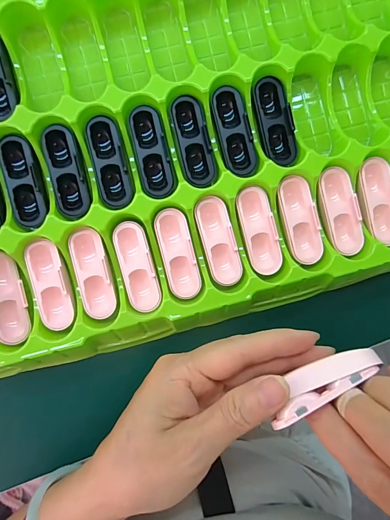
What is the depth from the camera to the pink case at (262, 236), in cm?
24.6
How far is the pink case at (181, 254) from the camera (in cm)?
24.0
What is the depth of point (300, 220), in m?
0.242
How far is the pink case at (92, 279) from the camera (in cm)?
23.9
